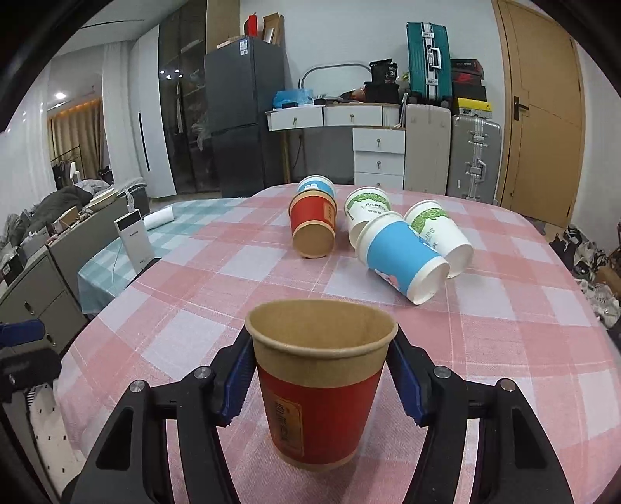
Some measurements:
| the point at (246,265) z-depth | 0.306 m. |
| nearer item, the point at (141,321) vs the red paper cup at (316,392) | The red paper cup at (316,392). |
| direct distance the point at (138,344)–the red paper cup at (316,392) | 0.230 m. |
